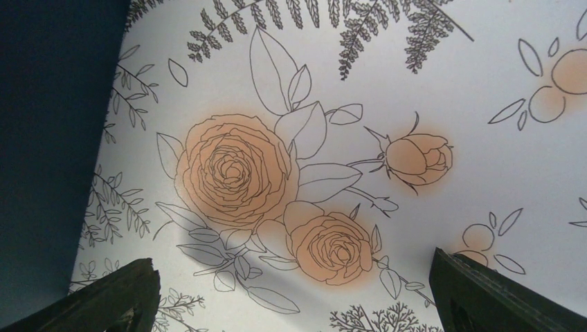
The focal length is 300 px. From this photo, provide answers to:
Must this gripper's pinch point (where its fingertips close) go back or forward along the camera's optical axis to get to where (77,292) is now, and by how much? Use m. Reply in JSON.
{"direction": "back", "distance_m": 0.026}

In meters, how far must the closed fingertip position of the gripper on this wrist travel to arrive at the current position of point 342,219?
0.022

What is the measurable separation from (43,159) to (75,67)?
2.7 centimetres

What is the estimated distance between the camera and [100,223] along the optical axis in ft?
0.360

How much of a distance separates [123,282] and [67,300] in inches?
0.52

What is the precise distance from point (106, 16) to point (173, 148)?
4.1cm

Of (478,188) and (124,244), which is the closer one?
(478,188)

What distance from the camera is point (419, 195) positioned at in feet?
0.298

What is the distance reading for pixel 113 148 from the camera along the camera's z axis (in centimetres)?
10.1

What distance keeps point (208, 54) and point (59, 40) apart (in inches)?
1.41

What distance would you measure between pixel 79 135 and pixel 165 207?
3.4 centimetres

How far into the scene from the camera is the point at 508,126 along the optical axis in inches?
3.24

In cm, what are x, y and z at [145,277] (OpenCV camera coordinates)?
(-4.5, 3.3, 8.9)

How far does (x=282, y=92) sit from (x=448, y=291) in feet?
0.264

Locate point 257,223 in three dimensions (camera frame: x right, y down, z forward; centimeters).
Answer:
(-1.3, 1.9, 10.1)

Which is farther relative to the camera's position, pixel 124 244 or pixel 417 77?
pixel 124 244

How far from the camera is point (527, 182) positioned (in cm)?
8.5

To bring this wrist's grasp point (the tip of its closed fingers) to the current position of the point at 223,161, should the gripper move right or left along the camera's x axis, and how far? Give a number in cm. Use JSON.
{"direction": "left", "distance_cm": 2.5}

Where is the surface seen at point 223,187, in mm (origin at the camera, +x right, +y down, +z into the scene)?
(-24, 6, 99)

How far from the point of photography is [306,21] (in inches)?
3.25

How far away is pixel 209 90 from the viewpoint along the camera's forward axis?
0.091 m

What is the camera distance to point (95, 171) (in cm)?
10.4

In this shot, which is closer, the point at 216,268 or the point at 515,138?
the point at 515,138

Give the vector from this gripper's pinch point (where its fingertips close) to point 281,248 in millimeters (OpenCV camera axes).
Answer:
(-6, -6, 7)

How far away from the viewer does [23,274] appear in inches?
3.63
